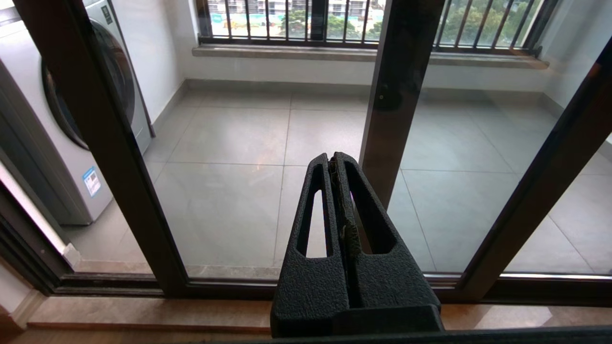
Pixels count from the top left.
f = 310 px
<question>What depth does the camera see the surface at (26, 324) at?</question>
<answer>Somewhere near 94.0 cm.</answer>
<question>How far does the surface at (114, 292) lie from the point of view of this shot?</question>
<answer>Roughly 101.2 cm.</answer>
<question>Roughly how far is the surface at (26, 324) from the surface at (46, 317) in the actual scene?</question>
<answer>Estimated: 5.2 cm.</answer>
<question>Which of the surface at (445, 77) or the surface at (46, 317) is the shorter distance from the camera?</question>
<answer>The surface at (445, 77) is closest.</answer>
<question>Pick the nearer of the surface at (595, 299) and the surface at (440, 281).</question>
<answer>The surface at (440, 281) is nearer the lens.</answer>
<question>How far does the camera sit from the surface at (497, 306)?</question>
<answer>Roughly 109.2 cm from the viewpoint.</answer>
